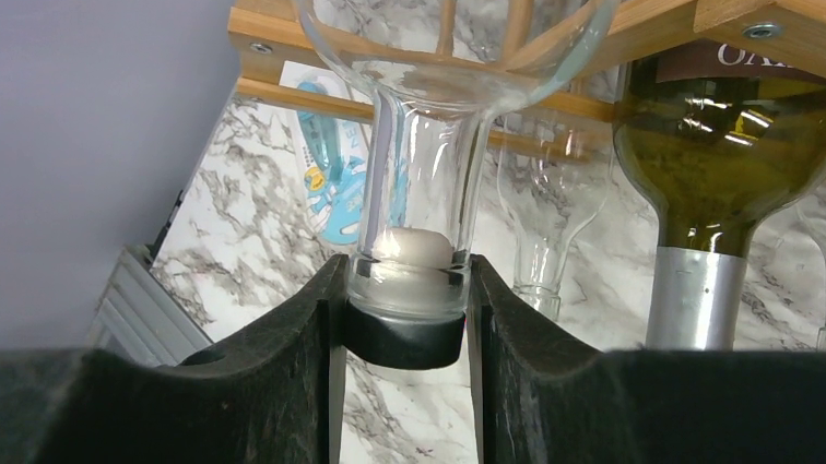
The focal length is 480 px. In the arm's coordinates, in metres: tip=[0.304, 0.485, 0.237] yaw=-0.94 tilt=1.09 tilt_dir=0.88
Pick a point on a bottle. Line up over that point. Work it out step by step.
Bottle: pixel (731, 122)
Going straight down, the gripper lands at: (554, 272)
Gap right in the picture ~ 0.095 m
Gap up in the picture ~ 0.045 m
Picture right, in the arm's axes = (cos(yaw), sin(yaw)) = (cos(-0.94), sin(-0.94)) = (0.590, -0.808)
Picture up, in the arm's axes = (-sin(yaw), cos(yaw)) = (0.808, 0.590)
Move = gap right * picture right + gap up * picture up = 0.095 * (0.590, -0.808) + 0.045 * (0.808, 0.590) = (0.092, -0.050) m
Goal = tip + move = (0.304, 0.485) + (0.092, -0.050) = (0.396, 0.435) m
Length of the move = sqrt(0.092**2 + (-0.050)**2) = 0.105 m
Lined up to begin with (within 0.02 m)? 0.105 >= 0.02, so no
